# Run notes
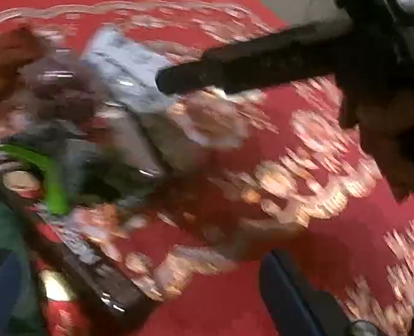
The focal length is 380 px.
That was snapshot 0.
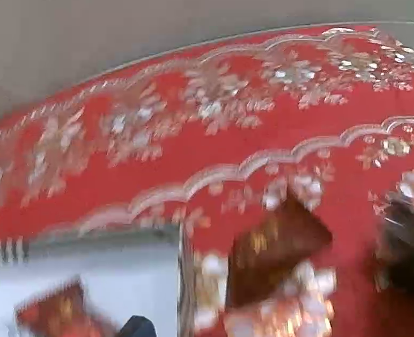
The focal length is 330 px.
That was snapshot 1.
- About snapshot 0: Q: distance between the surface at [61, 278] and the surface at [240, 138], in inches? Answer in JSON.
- {"result_in": 7}
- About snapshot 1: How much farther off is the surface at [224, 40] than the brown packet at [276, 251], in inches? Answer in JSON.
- {"result_in": 14}
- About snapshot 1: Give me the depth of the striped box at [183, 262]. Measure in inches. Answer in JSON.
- {"result_in": 7}
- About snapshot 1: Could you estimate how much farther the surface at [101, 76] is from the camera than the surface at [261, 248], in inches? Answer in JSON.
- {"result_in": 13}
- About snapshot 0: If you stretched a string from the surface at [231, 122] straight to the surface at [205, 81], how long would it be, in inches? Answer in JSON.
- {"result_in": 4}
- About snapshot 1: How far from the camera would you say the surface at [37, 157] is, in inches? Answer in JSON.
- {"result_in": 14}
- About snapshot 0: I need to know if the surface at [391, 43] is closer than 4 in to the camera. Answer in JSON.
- {"result": false}
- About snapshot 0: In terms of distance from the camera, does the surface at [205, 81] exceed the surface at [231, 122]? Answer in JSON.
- {"result": false}
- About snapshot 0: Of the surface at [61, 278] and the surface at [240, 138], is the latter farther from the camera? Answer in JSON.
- {"result": true}
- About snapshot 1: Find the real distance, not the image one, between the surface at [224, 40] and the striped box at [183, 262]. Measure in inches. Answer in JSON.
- {"result_in": 17}
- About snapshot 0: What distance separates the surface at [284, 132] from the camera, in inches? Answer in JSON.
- {"result_in": 12}
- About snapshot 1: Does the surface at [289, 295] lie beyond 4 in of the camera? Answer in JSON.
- {"result": true}
